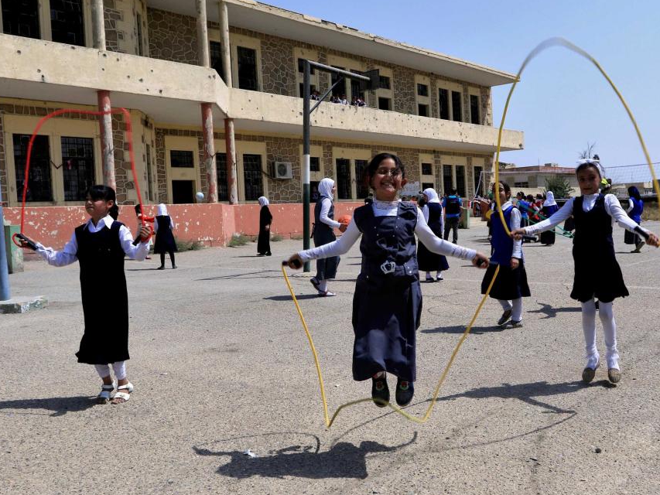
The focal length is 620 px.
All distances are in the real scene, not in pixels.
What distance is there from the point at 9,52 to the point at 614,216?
16.5 metres

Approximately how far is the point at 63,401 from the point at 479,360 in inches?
144

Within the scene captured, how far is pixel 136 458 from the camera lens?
3.71 metres

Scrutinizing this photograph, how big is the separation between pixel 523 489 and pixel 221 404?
93.8 inches

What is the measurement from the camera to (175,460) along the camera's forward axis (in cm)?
366

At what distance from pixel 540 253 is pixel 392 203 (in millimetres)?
14743

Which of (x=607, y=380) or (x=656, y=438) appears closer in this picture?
(x=656, y=438)

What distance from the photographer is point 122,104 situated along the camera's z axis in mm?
20251

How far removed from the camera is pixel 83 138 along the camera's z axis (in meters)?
20.5

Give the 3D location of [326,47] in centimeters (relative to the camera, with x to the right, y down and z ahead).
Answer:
(-14, -956, 2959)

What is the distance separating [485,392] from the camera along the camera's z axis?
15.8 feet

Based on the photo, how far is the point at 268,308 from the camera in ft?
29.6

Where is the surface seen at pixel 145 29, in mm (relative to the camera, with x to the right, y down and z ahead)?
(-6695, -7951, 22622)

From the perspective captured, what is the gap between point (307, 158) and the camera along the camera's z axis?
13446 millimetres

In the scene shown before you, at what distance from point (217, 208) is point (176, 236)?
1743 millimetres

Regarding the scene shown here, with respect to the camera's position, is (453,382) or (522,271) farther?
(522,271)

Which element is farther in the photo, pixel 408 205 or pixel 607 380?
pixel 607 380

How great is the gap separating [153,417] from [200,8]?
18963 millimetres

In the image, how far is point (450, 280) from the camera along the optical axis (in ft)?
39.1

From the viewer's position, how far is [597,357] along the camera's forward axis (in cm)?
497

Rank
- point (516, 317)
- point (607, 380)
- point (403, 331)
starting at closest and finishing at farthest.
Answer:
1. point (403, 331)
2. point (607, 380)
3. point (516, 317)

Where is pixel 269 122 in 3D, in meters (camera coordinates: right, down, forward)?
(-2.44, -5.06, 25.08)

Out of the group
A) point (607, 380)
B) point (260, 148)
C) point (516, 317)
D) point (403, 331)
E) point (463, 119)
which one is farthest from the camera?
point (463, 119)
